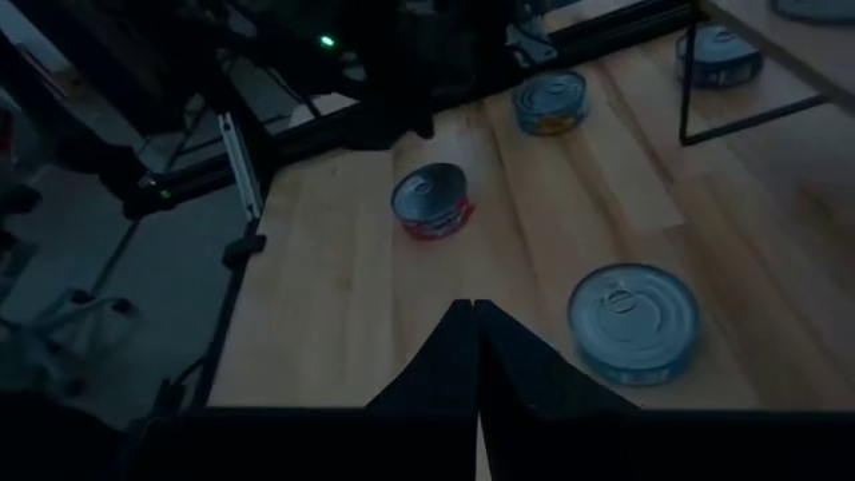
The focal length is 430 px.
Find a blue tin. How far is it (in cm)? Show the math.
Position in the image: (551, 98)
Endpoints: (515, 108), (587, 99)
Apparent span = sqrt((587 - 515)^2 + (108 - 99)^2) = 73 px
True span: about 8.0 cm
Distance = focal length * true span / apparent span = 430 * 8.0 / 73 = 47.1 cm
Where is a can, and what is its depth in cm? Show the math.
Position in the image: (633, 305)
Endpoints: (633, 265), (633, 385)
Apparent span = 385 - 265 = 120 px
True span: about 8.7 cm
Distance = focal length * true span / apparent span = 430 * 8.7 / 120 = 31.2 cm
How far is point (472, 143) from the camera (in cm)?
54.5
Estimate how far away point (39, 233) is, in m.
3.050
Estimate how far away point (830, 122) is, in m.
0.387
